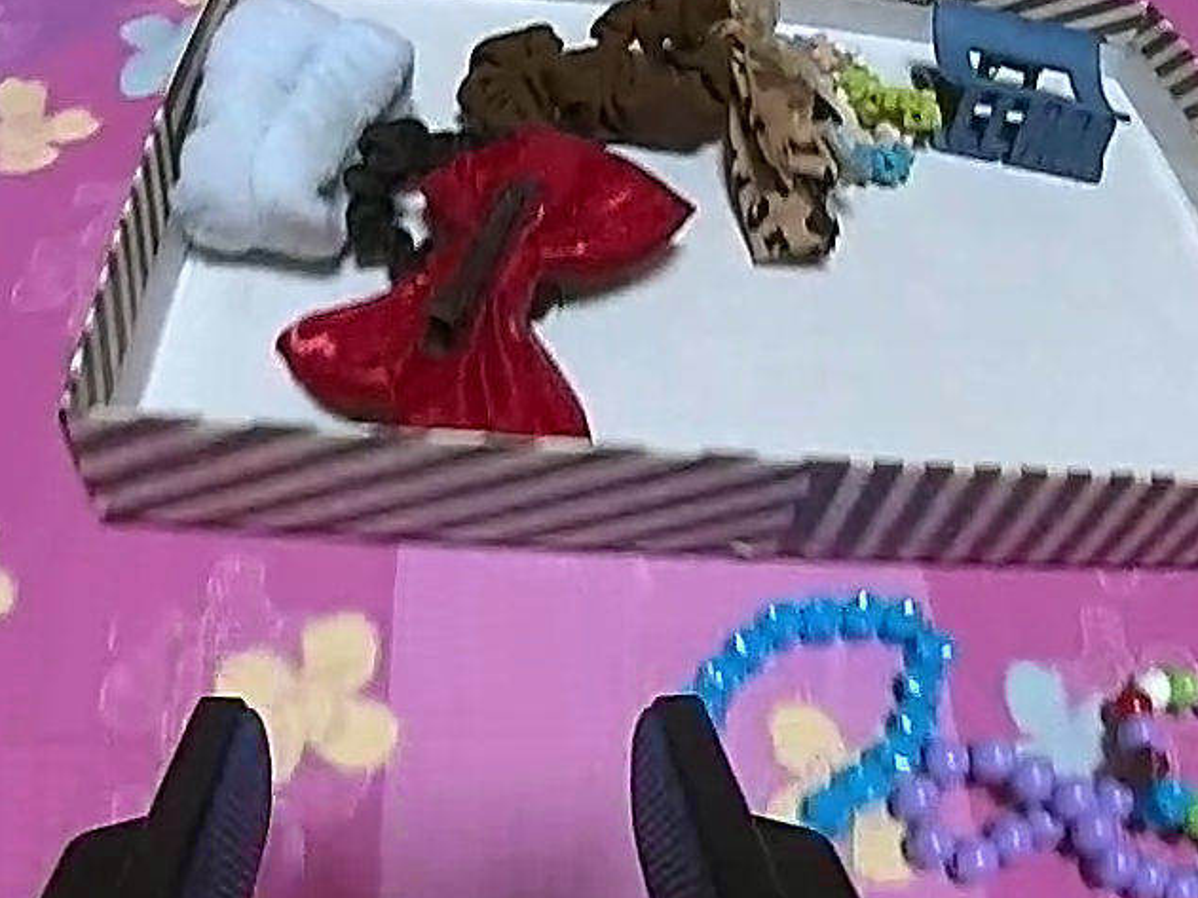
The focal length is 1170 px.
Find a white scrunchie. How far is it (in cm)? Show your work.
Position in the image: (276, 116)
Opposite edges: (194, 98), (348, 162)
Size in the image = √((348 - 194)² + (162 - 98)²) = 167 px
Physical size ≈ 4.2 cm
Depth = focal length × physical size / size in the image = 1170 × 4.2 / 167 = 29.4 cm
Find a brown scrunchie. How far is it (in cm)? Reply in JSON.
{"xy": [608, 69], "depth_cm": 31.9}
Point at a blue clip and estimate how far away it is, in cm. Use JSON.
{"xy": [1026, 97], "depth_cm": 31.8}
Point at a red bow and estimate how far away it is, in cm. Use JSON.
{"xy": [475, 297], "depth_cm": 25.1}
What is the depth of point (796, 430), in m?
0.266
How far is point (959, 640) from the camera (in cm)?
23.2
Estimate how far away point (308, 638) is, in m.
0.229
